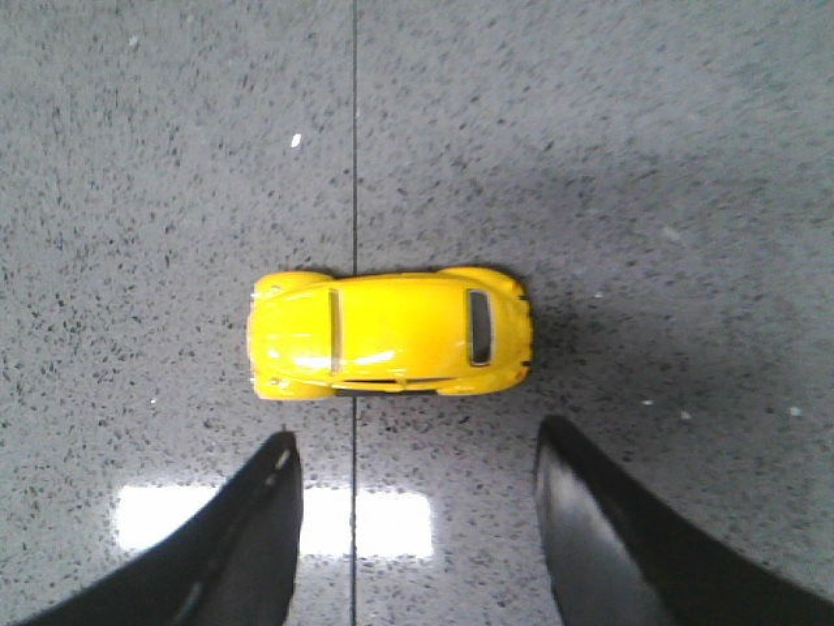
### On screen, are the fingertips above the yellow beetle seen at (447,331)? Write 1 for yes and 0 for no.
0

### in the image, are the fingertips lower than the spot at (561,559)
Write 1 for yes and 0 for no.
0

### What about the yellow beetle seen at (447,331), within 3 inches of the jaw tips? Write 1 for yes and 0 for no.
0

